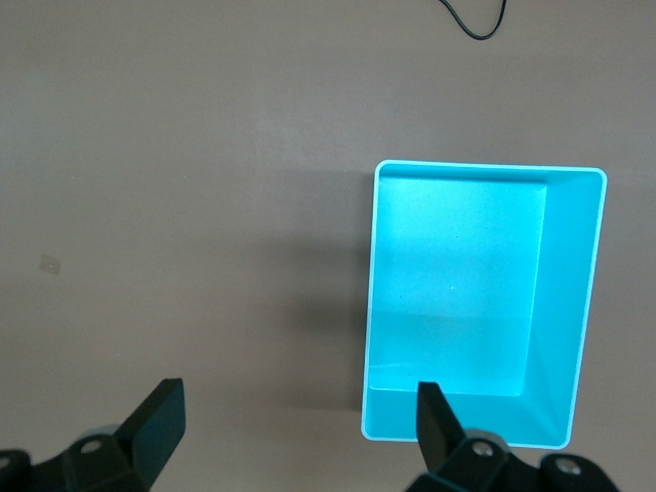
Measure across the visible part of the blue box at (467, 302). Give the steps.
Actual size ≈ 25.4 cm
Endpoints: (369, 297), (587, 309)
Size in the image = √((587 − 369)² + (309 − 297)²) = 218 px
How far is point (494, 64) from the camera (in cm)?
49.2
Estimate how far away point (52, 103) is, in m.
0.516
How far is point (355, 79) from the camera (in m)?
0.500
